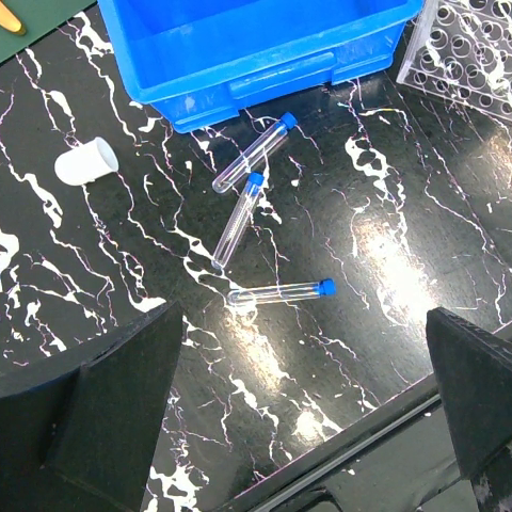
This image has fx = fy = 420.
Give an estimate of the distance between the small white cap located at column 91, row 160 and the big blue compartmented plastic bin located at column 200, row 59. (Unit: centimetres)
Answer:
roughly 12.1 centimetres
Report the longest visible dimension of the small white cap located at column 91, row 160. (Unit: centimetres)
Answer:
roughly 4.6 centimetres
For this image, determine the depth of the big blue compartmented plastic bin located at column 200, row 59. (Unit: centimetres)
Answer:
roughly 34.1 centimetres
